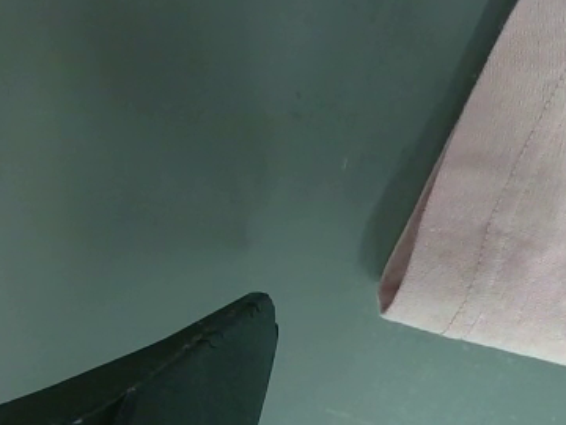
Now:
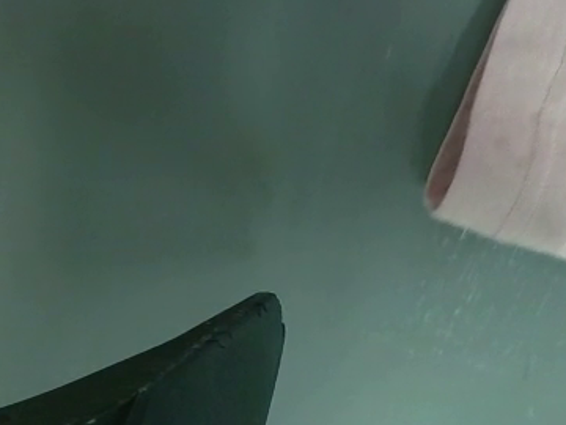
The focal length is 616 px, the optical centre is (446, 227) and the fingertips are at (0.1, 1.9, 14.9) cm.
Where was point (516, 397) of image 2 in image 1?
out of view
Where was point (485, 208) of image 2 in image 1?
[431, 312]
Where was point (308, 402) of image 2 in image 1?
out of view
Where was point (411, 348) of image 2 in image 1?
[367, 421]
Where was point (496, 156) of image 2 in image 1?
[443, 265]
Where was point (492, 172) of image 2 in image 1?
[439, 280]
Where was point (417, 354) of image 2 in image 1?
out of view
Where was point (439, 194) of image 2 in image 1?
[387, 300]
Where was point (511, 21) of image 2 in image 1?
[462, 139]
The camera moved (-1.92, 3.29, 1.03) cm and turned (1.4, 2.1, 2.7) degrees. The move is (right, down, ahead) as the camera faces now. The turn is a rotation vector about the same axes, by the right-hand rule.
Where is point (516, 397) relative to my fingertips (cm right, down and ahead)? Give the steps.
Same point in image 1: out of view, so can't triangulate
Estimated depth ~ 20.4 cm
Right of the camera = (x - centre x) * depth / focal length = (516 - 446) * 20.4 / 616 = 2.3 cm
Down from the camera = (y - centre y) * depth / focal length = (397 - 227) * 20.4 / 616 = 5.6 cm
From the fingertips = (right, down, depth) - fingertips = (2.3, 5.6, 20.4) - (0.1, 1.9, 14.9) = (2.2, 3.7, 5.5) cm
Between the fingers? no
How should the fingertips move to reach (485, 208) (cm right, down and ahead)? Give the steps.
Same point in image 1: (431, 312)
Lens distortion: small
Without the rotation = (431, 312) rotated by (-1.4, -2.1, -2.7) degrees = (413, 329)
Shift in y = 329 - 208 = 121 px
Pixels from centre = 329 - 227 = 102 px
Depth = (focal length * move down - pixels from centre * move ahead) / shift = (616 * 3.29 - 102 * 1.03) / 121 = (2026.64 - 105.06) / 121 = 1921.58 / 121 = 15.9 cm
Right of the camera = (x - centre x) * depth / focal length = (485 - 446) * 15.9 / 616 = 1.0 cm
Down from the camera = (y - centre y) * depth / focal length = (208 - 227) * 15.9 / 616 = -0.5 cm
From the fingertips = (right, down, depth) - fingertips = (1.0, -0.5, 15.9) - (0.1, 1.9, 14.9) = (0.9, -2.4, 1.0) cm
Between the fingers? no
